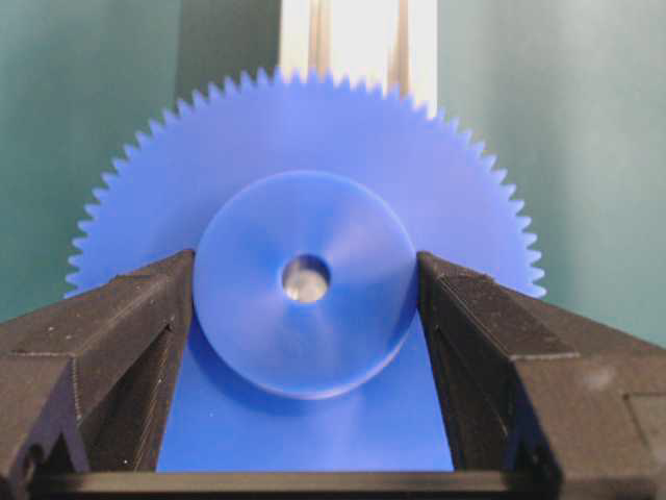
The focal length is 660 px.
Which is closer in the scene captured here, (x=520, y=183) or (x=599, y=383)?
(x=599, y=383)

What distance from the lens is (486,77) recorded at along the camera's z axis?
22.2 cm

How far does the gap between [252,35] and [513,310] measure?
0.503 ft

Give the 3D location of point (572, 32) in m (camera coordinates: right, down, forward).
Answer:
(0.082, -0.070, 0.216)

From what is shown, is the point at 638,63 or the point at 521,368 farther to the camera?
the point at 638,63

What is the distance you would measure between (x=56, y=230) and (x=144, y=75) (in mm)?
63

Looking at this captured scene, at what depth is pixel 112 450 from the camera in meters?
0.123

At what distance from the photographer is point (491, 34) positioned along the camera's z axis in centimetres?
22.2

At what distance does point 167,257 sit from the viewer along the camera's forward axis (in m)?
0.146

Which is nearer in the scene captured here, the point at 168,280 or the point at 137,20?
the point at 168,280

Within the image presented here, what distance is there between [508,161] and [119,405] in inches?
5.81

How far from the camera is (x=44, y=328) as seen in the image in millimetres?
107

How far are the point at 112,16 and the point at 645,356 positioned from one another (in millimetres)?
202

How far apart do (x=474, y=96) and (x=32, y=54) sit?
15.2 cm

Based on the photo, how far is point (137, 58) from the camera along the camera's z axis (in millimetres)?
229

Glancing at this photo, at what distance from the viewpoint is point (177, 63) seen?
23.0 centimetres

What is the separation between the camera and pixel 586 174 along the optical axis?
0.218 meters

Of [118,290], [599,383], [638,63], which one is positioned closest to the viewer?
[599,383]

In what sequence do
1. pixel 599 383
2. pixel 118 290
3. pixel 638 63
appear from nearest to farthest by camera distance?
pixel 599 383, pixel 118 290, pixel 638 63

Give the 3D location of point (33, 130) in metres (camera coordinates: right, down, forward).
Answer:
(-0.100, -0.040, 0.231)

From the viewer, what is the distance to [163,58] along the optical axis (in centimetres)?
23.0

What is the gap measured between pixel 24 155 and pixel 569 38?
0.190 m

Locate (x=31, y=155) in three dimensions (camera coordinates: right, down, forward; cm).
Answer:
(-10.2, -3.2, 23.2)
